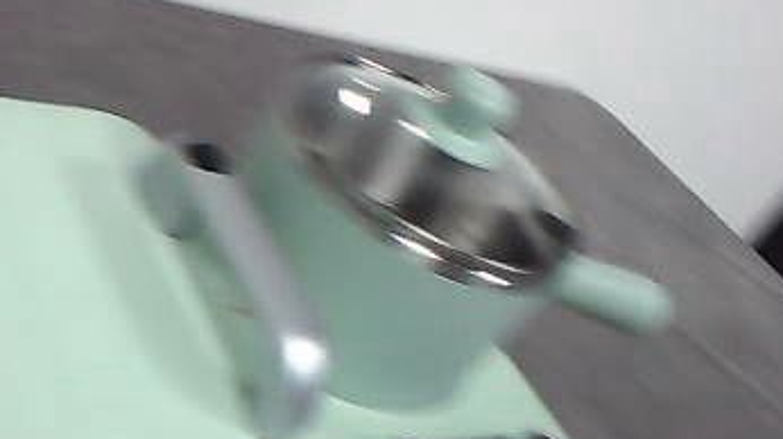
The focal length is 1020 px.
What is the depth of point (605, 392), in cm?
68.2
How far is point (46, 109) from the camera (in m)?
0.460
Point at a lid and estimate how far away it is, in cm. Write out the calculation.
Location: (410, 155)
Opposite edges: (333, 64), (556, 263)
Size in pixels = √((556 − 333)² + (263 − 64)²) = 299 px
Physical size ≈ 14.4 cm
Depth = focal length × physical size ÷ size in pixels = 1020 × 14.4 ÷ 299 = 49.1 cm
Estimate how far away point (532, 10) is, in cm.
105.1
